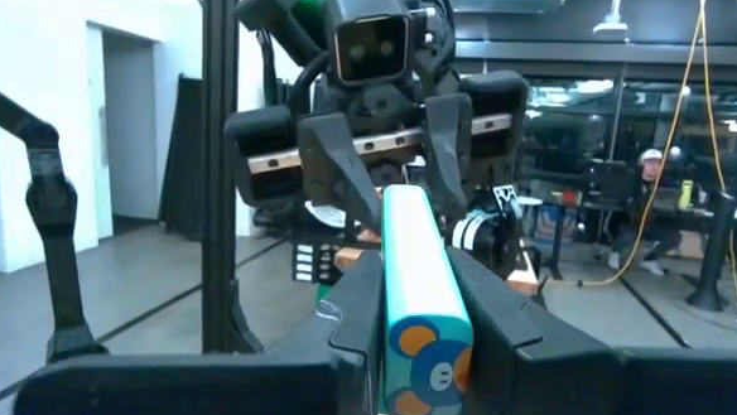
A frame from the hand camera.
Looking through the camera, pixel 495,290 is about 0.081 metres away.
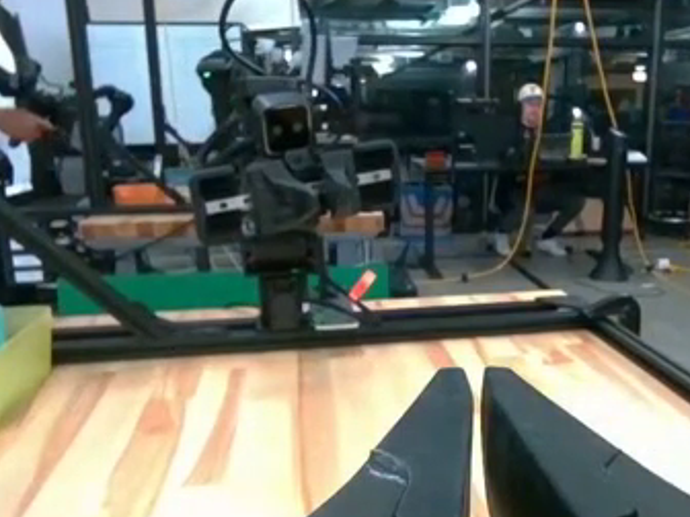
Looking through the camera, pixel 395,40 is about 5.101 metres away.
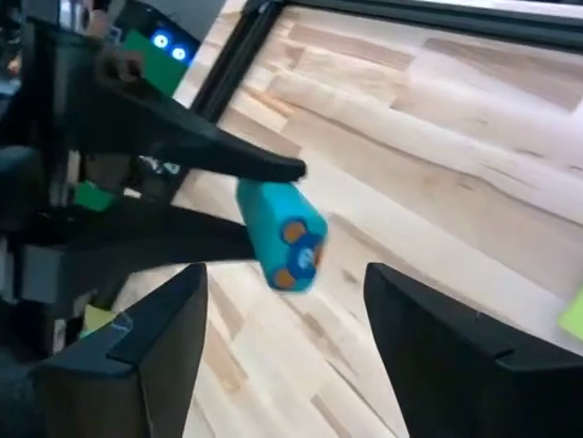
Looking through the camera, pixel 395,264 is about 0.403 metres away.
